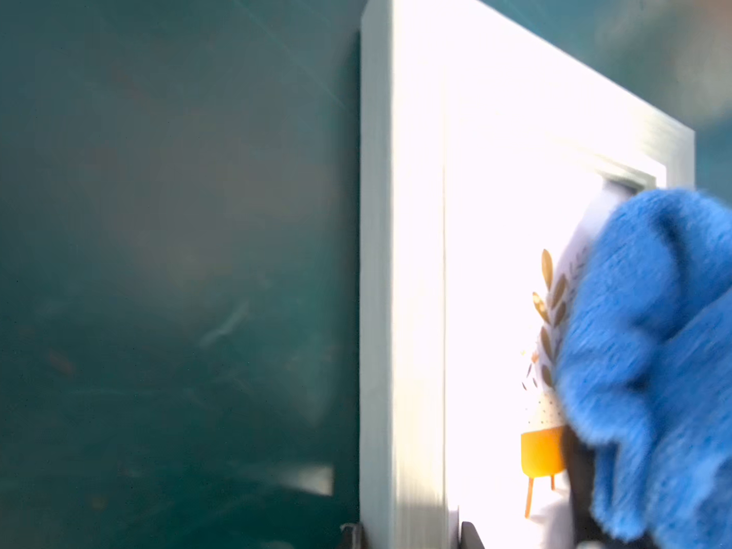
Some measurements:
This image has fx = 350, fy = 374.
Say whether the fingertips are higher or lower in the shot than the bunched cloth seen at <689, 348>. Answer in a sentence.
The fingertips are lower in the shot.
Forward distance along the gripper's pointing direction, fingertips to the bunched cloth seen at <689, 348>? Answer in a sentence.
Looking down the gripper's axis, the fingertips are behind the bunched cloth seen at <689, 348> by 17 mm.
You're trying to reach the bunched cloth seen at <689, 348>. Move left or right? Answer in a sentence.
To grasp the bunched cloth seen at <689, 348>, the jaws have to slide right.
